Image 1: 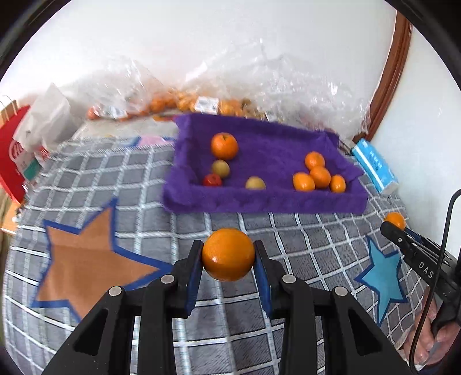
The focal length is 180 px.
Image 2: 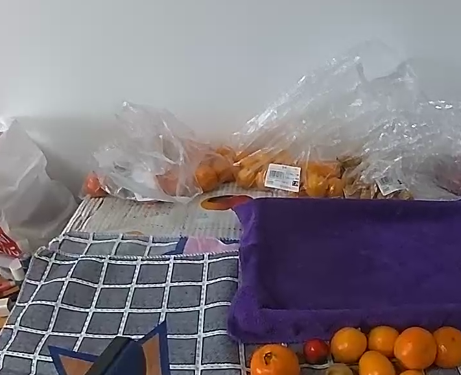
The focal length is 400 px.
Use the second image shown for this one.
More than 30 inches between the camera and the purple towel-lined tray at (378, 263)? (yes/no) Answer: No
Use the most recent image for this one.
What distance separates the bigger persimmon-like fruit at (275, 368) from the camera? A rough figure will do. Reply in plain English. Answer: Roughly 12 inches.
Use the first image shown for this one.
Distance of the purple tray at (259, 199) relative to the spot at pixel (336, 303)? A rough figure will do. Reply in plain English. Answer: It comes to 6 inches.
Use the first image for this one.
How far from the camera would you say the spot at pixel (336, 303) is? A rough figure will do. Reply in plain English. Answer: It's about 2 inches away.
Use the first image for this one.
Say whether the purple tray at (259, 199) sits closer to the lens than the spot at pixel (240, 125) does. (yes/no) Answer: Yes
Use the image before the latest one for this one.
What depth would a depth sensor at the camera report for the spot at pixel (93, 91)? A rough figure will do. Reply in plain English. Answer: Somewhere near 9 inches.
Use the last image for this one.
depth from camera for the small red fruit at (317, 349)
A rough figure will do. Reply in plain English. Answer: I'd estimate 13 inches.
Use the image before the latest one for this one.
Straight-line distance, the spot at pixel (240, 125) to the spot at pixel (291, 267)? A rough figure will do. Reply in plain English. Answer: 11 inches or so.
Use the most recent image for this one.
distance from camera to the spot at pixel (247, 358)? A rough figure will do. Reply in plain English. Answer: I'd estimate 14 inches.
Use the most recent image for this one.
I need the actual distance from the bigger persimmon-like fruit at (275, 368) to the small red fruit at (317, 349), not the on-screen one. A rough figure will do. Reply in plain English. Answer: The distance is about 2 inches.
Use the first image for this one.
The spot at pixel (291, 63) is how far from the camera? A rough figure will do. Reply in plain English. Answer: Estimated at 15 inches.
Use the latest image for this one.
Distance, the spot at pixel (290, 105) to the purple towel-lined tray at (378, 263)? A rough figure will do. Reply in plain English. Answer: It comes to 10 inches.
